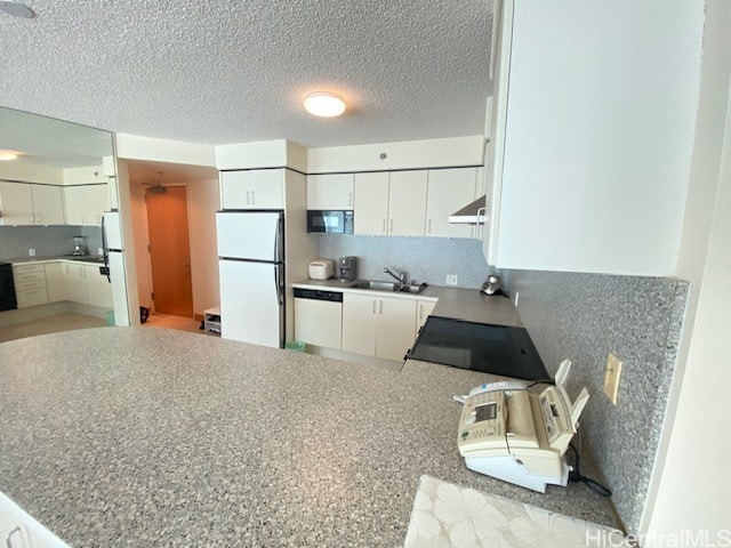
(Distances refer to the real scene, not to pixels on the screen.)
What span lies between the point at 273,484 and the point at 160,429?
1.40 feet

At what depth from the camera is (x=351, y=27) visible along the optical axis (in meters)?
1.24

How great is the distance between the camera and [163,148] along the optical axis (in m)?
2.96

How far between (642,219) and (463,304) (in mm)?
2073

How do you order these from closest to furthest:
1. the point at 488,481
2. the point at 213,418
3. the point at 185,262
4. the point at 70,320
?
the point at 488,481 → the point at 213,418 → the point at 70,320 → the point at 185,262

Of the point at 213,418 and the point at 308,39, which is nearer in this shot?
the point at 213,418

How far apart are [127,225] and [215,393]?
10.1 feet

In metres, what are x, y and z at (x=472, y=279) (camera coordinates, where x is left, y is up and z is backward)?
(-1.16, -0.06, -3.15)

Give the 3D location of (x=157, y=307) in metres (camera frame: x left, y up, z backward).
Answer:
(3.48, -0.56, -4.84)

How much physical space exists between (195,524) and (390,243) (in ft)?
9.86

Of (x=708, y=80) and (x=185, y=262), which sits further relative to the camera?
(x=185, y=262)

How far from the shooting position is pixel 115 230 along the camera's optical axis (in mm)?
3111

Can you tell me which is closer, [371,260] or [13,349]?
[13,349]

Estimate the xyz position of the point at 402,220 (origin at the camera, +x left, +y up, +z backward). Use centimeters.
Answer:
(-38, 55, -299)

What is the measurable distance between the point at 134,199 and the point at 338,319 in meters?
3.87

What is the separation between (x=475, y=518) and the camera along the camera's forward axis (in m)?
0.60

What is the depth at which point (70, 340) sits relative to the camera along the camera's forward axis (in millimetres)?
1455

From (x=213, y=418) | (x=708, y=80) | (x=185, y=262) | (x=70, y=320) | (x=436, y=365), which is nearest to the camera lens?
(x=708, y=80)

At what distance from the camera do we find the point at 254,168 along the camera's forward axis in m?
2.97

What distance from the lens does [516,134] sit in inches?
21.4

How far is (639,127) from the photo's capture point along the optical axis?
1.69 ft

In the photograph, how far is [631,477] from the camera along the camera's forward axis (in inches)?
23.2

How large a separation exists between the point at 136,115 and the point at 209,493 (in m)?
2.86
